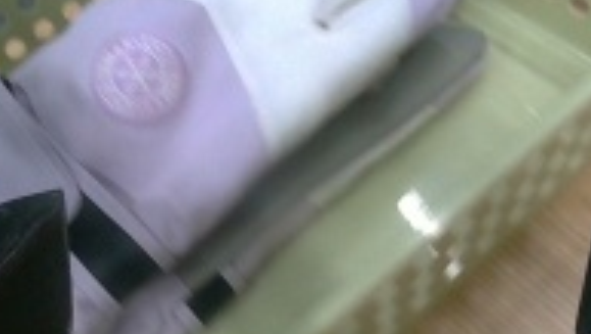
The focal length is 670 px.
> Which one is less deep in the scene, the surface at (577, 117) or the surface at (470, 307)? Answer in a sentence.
Of the surface at (470, 307) and the surface at (577, 117), the one nearer the lens is the surface at (577, 117).
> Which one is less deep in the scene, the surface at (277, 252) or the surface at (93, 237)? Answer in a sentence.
Of the surface at (93, 237) and the surface at (277, 252), the one nearer the lens is the surface at (93, 237).
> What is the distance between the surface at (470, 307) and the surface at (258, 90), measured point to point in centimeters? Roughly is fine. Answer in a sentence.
The distance from the surface at (470, 307) to the surface at (258, 90) is 10 centimetres.
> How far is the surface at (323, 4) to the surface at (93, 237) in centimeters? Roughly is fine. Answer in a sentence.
The actual distance between the surface at (323, 4) and the surface at (93, 237) is close to 11 centimetres.
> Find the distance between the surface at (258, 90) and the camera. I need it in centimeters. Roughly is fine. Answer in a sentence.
Seen from the camera, the surface at (258, 90) lies at a depth of 22 centimetres.
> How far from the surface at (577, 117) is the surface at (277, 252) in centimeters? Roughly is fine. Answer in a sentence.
Measured point to point, the surface at (277, 252) and the surface at (577, 117) are 12 centimetres apart.
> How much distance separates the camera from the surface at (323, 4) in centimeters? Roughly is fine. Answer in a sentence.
The surface at (323, 4) sits 23 centimetres from the camera.
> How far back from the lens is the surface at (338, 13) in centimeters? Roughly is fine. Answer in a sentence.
The surface at (338, 13) has a depth from the camera of 23 centimetres.
